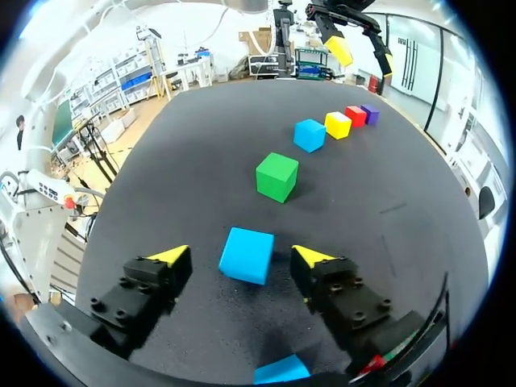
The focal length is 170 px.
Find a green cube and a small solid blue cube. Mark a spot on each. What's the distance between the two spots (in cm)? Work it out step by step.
Green cube: pixel (276, 172), depth ~ 14.4 cm
Small solid blue cube: pixel (247, 249), depth ~ 10.2 cm
Gap in the image plane ~ 5.7 cm
Depth gap = 14.4 - 10.2 = 4.2 cm
Straight-line distance = sqrt(gap in the image plane**2 + depth gap**2) = sqrt(5.7**2 + 4.2**2) = 7.1 cm
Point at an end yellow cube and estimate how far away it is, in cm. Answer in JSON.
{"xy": [337, 124], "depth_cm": 20.9}
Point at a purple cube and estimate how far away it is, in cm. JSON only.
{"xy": [372, 112], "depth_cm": 23.5}
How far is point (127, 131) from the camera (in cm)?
224.6
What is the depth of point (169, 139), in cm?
25.8
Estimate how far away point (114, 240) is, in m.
0.139
